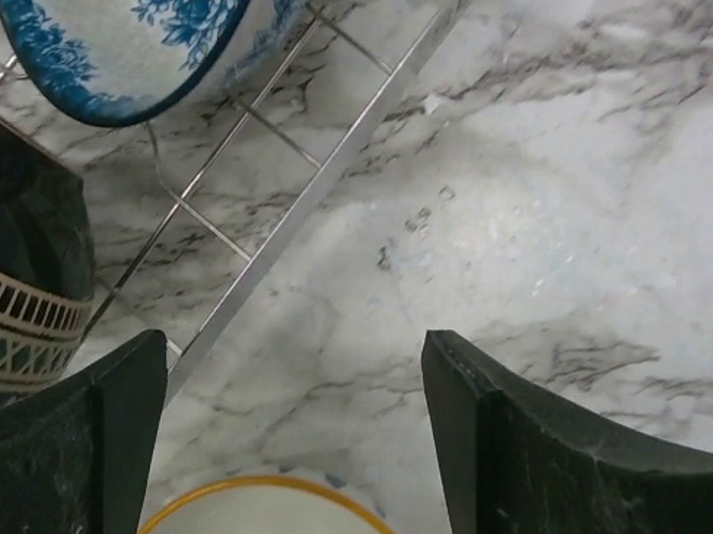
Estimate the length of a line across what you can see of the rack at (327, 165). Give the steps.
Real span ≈ 5.0 cm
Opposite edges: (258, 87), (353, 160)
Apparent span = √((353 - 258)² + (160 - 87)²) = 120 px
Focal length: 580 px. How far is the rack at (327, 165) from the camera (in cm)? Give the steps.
Distance from the camera = focal length · real span / apparent span = 580 · 5.0 / 120 = 24.2 cm
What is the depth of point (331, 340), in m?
0.230
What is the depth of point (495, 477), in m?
0.092
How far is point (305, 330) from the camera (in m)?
0.231
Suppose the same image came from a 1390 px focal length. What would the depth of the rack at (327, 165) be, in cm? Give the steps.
Distance from the camera = focal length · real span / apparent span = 1390 · 5.0 / 120 = 57.9 cm
